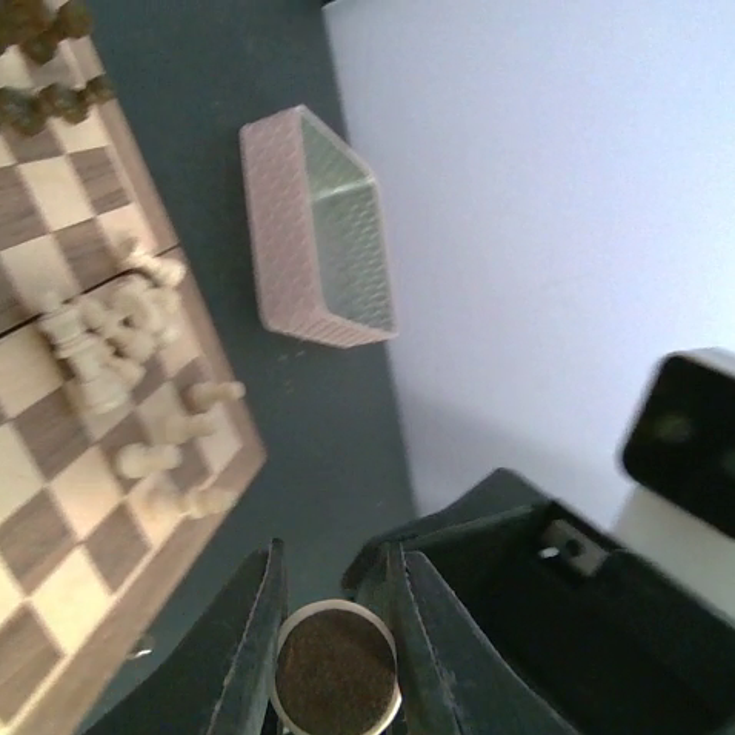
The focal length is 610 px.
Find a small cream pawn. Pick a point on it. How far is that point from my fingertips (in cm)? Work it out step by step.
Where the fingertips would meet: pixel (338, 581), depth ≈ 9.6 cm
Small cream pawn: pixel (203, 395), depth ≈ 32.5 cm
Forward = object depth - fingertip depth = 32.5 - 9.6 = 22.9 cm
Right of the fingertips ≈ -7.1 cm
Down from the fingertips ≈ -2.1 cm
Straight-line distance = sqrt(forward^2 + right^2 + down^2) = sqrt(22.9^2 + (-7.1)^2 + (-2.1)^2) = 24.1 cm
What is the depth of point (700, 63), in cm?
62.5
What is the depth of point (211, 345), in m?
0.353
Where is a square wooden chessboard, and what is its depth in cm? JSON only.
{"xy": [13, 565], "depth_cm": 21.9}
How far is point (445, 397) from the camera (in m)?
0.746
